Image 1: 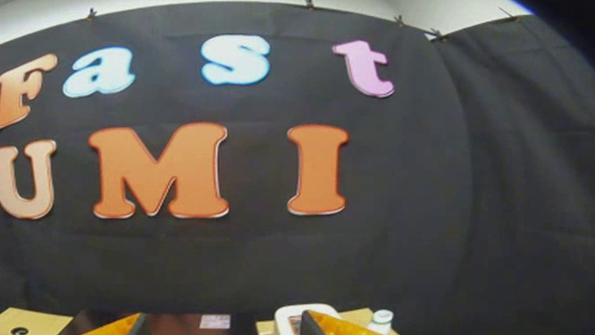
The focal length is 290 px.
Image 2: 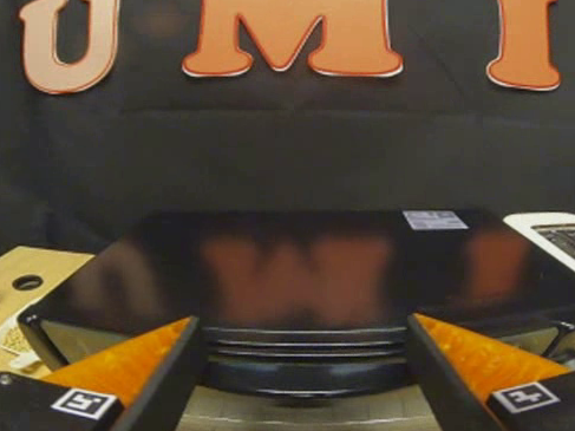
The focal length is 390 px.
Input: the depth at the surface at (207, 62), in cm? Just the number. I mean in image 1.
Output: 80.9
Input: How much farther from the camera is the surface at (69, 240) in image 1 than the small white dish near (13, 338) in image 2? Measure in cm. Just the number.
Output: 26.2
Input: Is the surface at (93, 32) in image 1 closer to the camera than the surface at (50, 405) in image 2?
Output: No
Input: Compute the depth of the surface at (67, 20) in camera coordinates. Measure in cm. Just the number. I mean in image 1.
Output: 69.2
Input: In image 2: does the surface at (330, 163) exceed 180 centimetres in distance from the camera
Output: No
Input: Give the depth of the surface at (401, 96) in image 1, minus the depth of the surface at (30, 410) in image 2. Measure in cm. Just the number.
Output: 91.1
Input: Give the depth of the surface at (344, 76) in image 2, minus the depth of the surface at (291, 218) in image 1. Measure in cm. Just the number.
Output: -18.7
